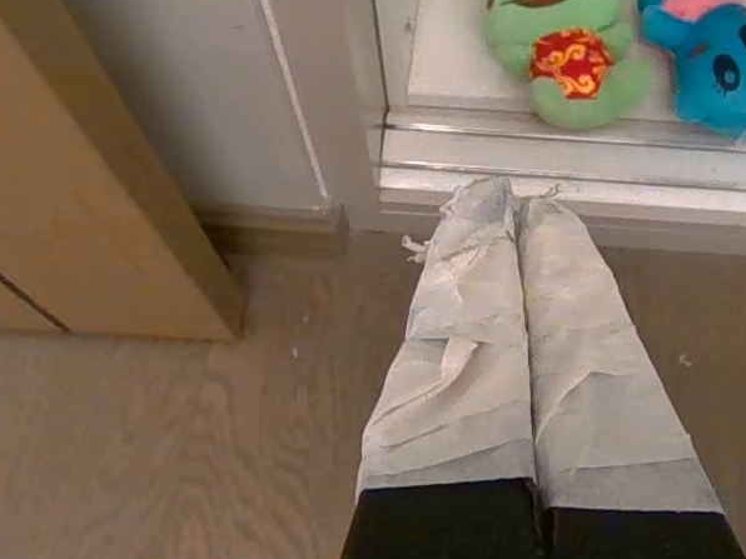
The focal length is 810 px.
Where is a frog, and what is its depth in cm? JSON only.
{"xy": [560, 33], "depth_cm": 72.0}
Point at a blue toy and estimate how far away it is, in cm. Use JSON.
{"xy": [744, 76], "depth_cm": 67.9}
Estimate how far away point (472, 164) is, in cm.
74.7
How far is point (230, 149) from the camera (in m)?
0.647
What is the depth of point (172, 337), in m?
0.730
